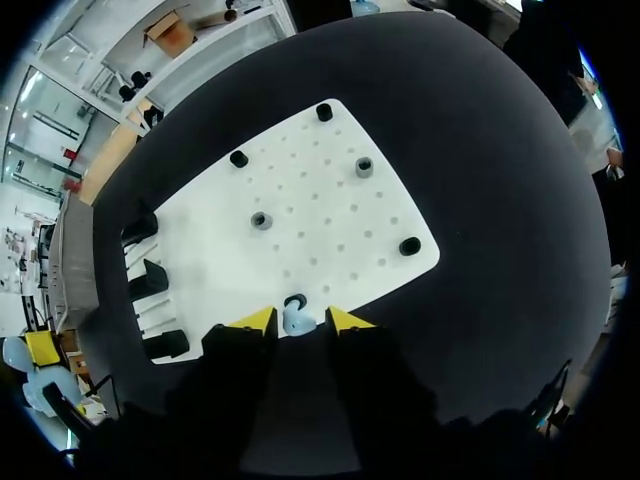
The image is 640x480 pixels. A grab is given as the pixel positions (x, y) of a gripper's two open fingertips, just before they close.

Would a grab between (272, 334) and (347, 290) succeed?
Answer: Yes

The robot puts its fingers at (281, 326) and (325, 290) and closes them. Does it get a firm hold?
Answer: Yes

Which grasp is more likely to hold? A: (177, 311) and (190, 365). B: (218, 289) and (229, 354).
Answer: A

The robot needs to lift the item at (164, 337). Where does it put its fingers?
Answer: [[175, 308], [199, 369]]

